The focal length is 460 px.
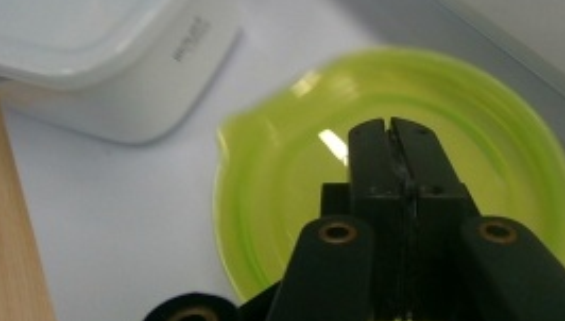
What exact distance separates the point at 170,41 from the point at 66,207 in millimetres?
95

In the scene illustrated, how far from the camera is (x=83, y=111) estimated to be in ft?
0.72

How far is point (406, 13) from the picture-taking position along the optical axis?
9.89 inches

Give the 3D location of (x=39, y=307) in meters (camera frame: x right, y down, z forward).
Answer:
(-0.108, 0.066, 0.230)

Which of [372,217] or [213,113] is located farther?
[213,113]

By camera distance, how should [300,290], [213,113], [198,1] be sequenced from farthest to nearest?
[213,113] → [198,1] → [300,290]

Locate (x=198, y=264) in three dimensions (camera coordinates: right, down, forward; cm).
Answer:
(-3.5, 4.4, 20.7)

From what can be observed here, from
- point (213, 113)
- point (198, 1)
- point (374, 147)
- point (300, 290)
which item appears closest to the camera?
point (300, 290)

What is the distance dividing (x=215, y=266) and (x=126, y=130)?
8.0 centimetres

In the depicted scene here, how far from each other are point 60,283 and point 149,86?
3.69 inches

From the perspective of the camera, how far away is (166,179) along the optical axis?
23.4 cm

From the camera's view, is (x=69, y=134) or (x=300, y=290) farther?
(x=69, y=134)

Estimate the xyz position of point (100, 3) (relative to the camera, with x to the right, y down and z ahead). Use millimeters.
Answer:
(-76, -67, 204)

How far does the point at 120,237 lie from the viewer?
0.22 m

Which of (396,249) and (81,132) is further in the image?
(81,132)

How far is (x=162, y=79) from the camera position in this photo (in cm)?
21.9

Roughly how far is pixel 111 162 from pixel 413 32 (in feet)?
0.56

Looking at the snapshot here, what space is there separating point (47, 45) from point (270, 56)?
0.353ft

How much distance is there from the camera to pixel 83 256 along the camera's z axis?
0.731 feet

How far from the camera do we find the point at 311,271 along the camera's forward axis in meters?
0.06

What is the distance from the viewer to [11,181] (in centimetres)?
27.5

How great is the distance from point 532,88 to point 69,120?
0.745ft

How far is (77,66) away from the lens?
18.8 cm
